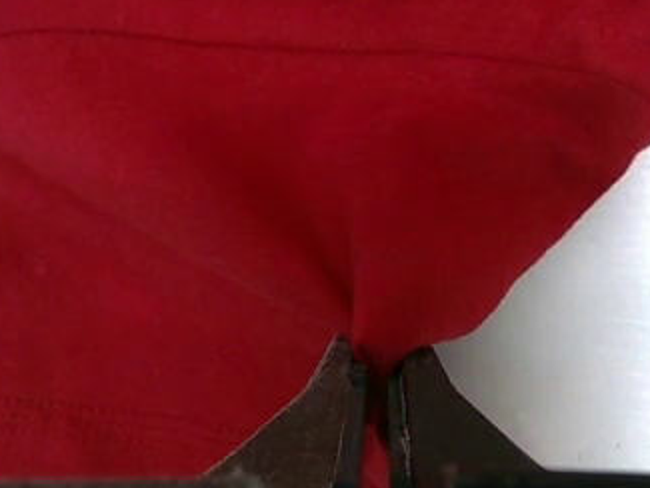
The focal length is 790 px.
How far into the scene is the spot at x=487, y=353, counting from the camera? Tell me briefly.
The spot at x=487, y=353 is at a depth of 18.1 cm.
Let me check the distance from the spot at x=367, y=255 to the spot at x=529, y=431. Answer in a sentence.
As the crow flies, the spot at x=367, y=255 to the spot at x=529, y=431 is 5.9 cm.
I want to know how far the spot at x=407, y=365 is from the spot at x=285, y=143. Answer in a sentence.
Going straight from the spot at x=407, y=365 to the spot at x=285, y=143 covers 7.2 cm.
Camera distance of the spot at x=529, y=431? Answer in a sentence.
The distance between the lens and the spot at x=529, y=431 is 18.1 cm.
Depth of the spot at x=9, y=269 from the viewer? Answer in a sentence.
Judging by eye, the spot at x=9, y=269 is 20.7 cm from the camera.
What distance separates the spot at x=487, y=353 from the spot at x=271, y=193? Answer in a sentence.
As the crow flies, the spot at x=487, y=353 to the spot at x=271, y=193 is 6.1 cm.
